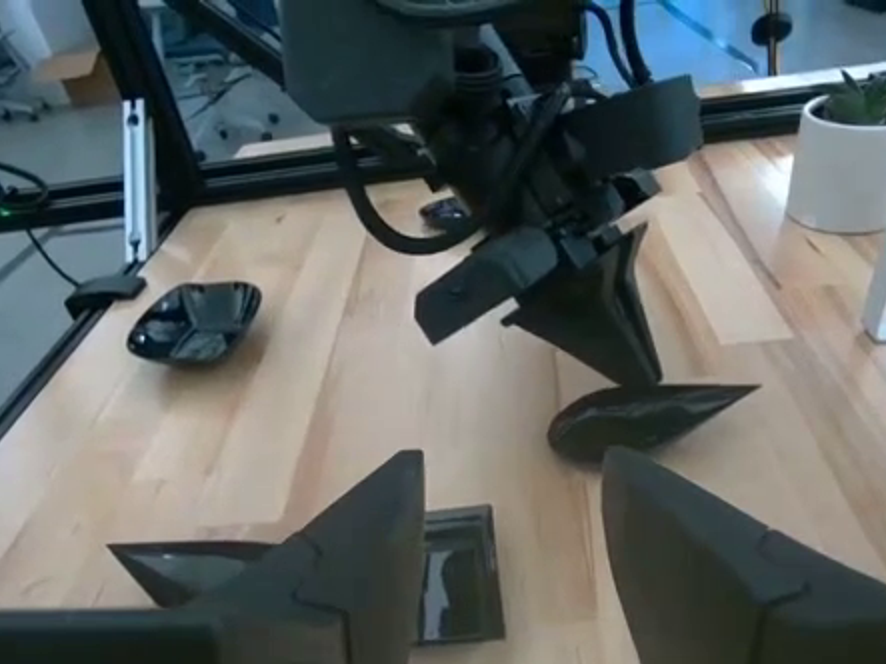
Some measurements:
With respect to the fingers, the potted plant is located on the right.
